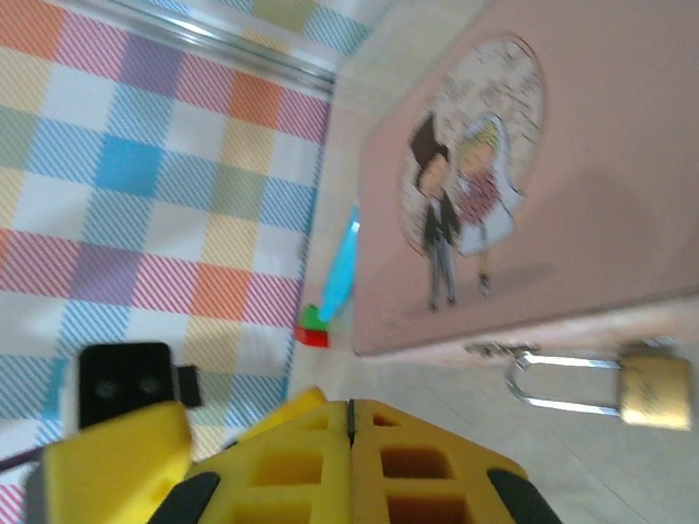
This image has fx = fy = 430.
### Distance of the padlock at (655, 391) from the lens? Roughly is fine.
roughly 188 mm

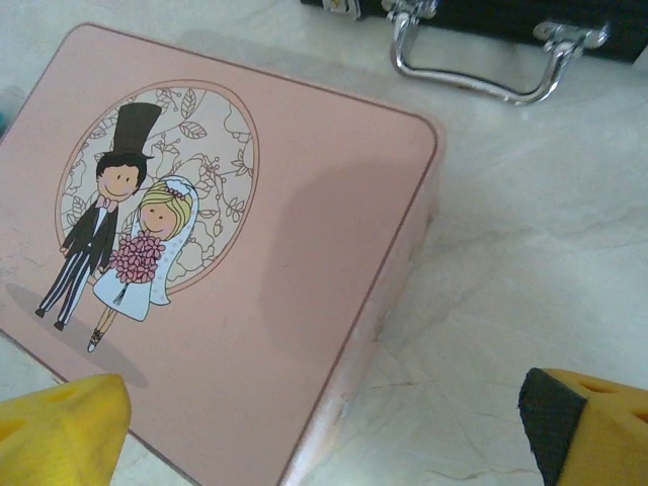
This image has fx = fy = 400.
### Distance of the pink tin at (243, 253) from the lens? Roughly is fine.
roughly 174 mm

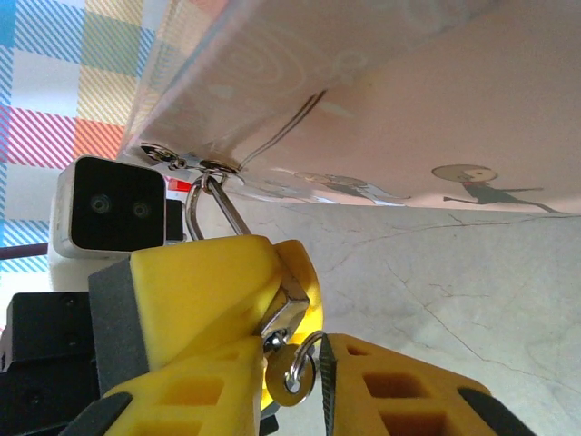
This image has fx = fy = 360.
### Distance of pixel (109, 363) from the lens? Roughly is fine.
roughly 96 mm

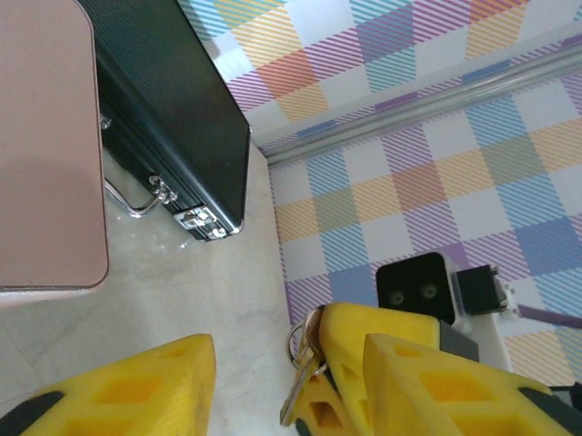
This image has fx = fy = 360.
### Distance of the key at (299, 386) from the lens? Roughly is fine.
roughly 111 mm

